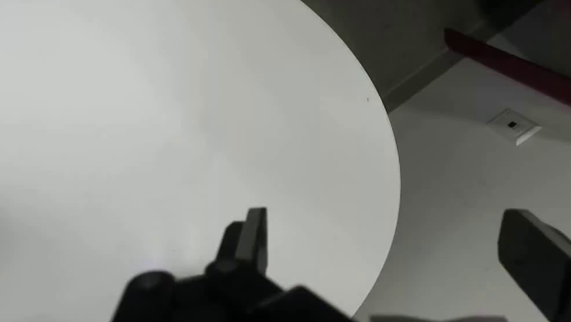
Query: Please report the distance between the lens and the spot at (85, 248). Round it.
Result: 0.63 m
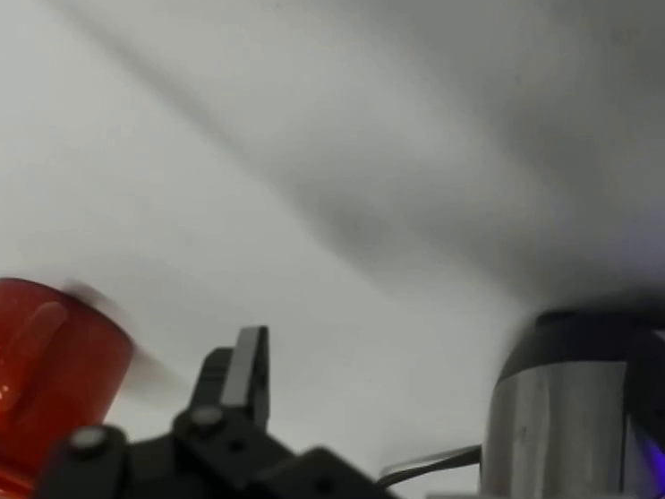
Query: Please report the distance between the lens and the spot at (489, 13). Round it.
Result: 0.13 m
